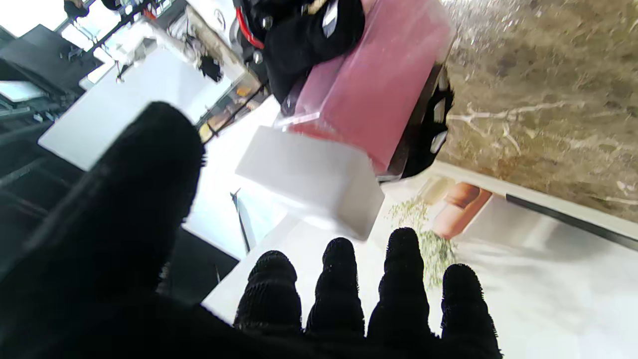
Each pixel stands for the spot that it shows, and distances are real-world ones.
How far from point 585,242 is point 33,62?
4092 millimetres

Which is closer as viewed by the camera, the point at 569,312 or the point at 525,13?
the point at 525,13

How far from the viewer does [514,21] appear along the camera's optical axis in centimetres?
27.3

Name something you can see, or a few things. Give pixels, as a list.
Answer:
- lid [311,180]
- bottle [379,94]

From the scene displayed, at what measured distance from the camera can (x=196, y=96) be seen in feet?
9.906

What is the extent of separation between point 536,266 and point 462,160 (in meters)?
0.241

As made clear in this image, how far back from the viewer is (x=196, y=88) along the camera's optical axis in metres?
2.978

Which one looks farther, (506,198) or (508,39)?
(506,198)

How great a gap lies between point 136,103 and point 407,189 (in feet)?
10.734

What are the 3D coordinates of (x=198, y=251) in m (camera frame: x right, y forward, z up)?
(-1.416, 3.099, -0.771)

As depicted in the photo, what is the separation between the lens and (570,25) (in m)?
0.240

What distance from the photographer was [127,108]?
2.972 metres

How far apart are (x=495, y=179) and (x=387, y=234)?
31.3 centimetres

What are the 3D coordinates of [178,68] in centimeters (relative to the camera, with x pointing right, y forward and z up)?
(-153.0, 287.4, 122.9)

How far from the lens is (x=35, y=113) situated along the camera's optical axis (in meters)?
2.882

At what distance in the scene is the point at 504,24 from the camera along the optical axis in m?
0.282

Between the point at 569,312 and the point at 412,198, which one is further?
the point at 412,198

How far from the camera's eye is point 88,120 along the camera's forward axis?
9.752ft
